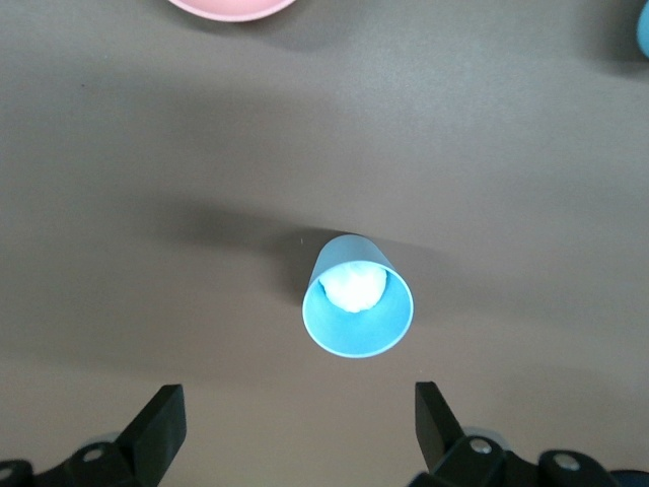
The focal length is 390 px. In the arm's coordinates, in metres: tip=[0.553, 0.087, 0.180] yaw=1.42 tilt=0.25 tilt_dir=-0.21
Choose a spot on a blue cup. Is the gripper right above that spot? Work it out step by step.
Blue cup: pixel (363, 334)
Spot straight below the gripper: (314, 239)
Offset right in the picture ≈ 0.037 m
Offset up in the picture ≈ -0.058 m
Picture right, in the arm's axes = (cos(yaw), sin(yaw)) = (cos(1.42), sin(1.42)) = (0.150, 0.989)
Picture up, in the arm's axes = (-sin(yaw), cos(yaw)) = (-0.989, 0.150)
Move = offset right × picture right + offset up × picture up = 0.037 × (0.150, 0.989) + (-0.058) × (-0.989, 0.150) = (0.063, 0.028) m
Goal = tip + move = (0.553, 0.087) + (0.063, 0.028) = (0.616, 0.115) m
Distance to move = √(0.063² + 0.028²) = 0.069 m
Lined up (within 0.02 m)? 0.069 ≥ 0.02, so no
